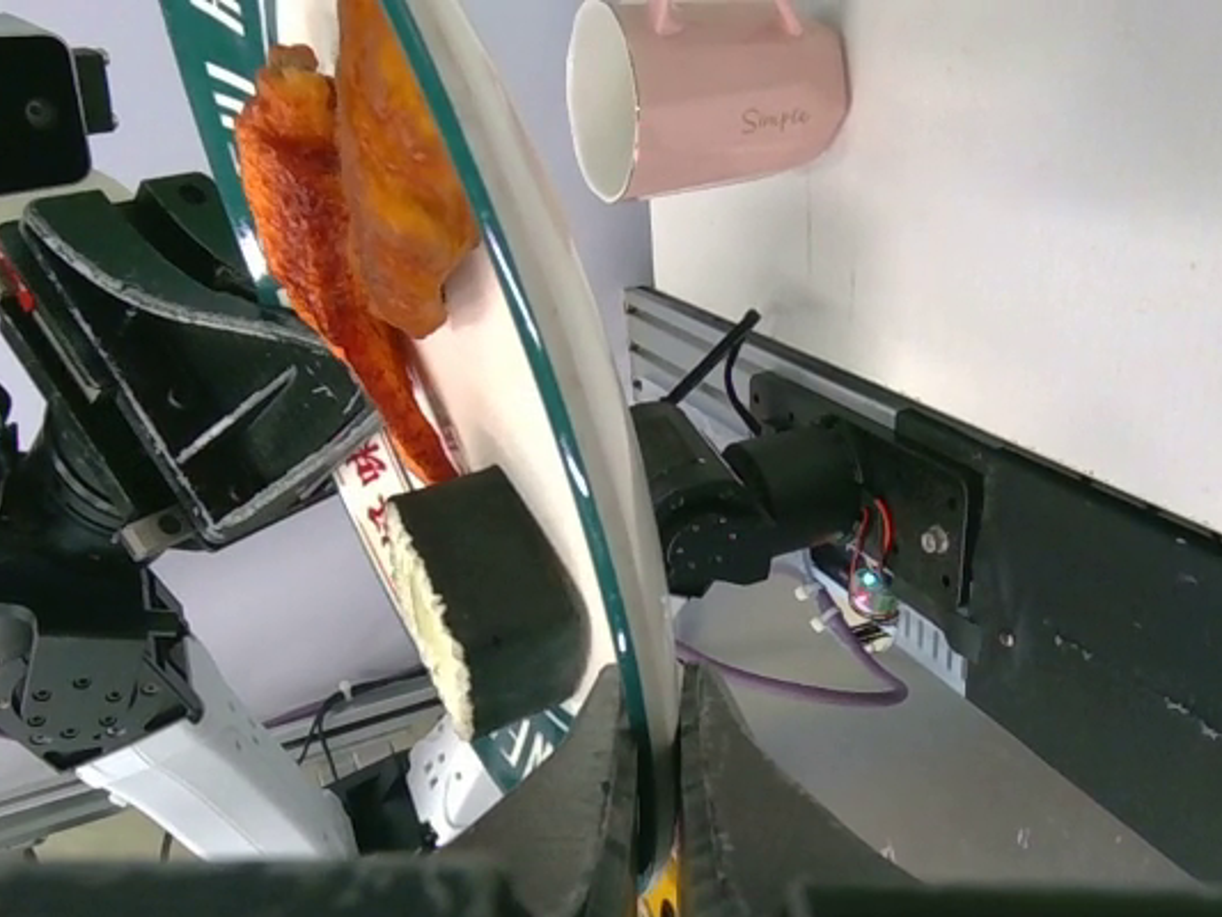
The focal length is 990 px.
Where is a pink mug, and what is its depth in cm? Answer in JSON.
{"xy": [709, 104], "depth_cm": 40.7}
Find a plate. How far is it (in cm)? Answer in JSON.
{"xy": [530, 345], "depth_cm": 10.3}
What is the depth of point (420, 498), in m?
0.188
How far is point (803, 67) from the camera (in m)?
0.424
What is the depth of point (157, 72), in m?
0.591
